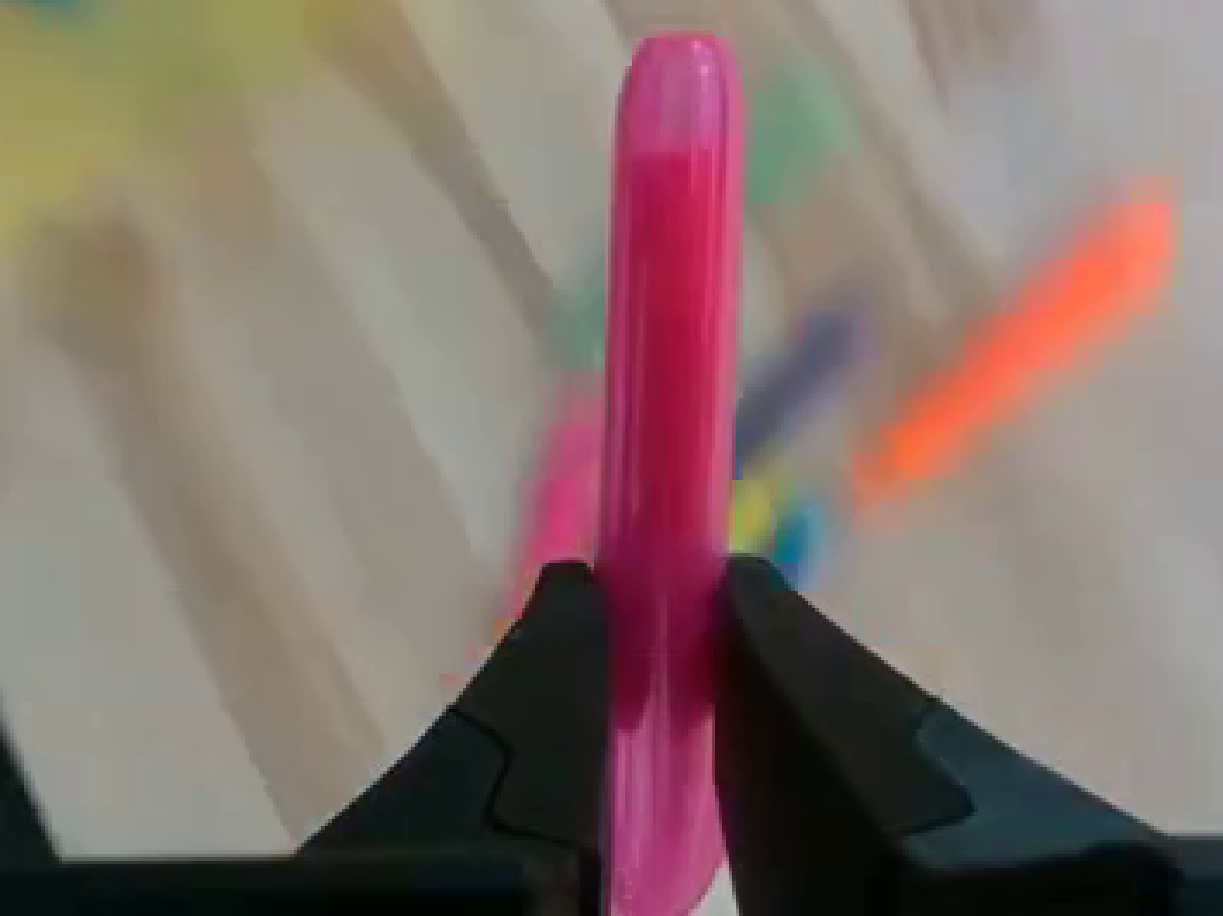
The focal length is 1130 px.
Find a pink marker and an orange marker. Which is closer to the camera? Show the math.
Pink marker: pixel (671, 243), depth ≈ 8.9 cm
Orange marker: pixel (1096, 288), depth ≈ 24.4 cm
Depths: 8.9 < 24.4
Answer: pink marker
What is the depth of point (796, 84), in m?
0.262
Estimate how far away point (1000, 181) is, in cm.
25.1
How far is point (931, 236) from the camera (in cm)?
25.4
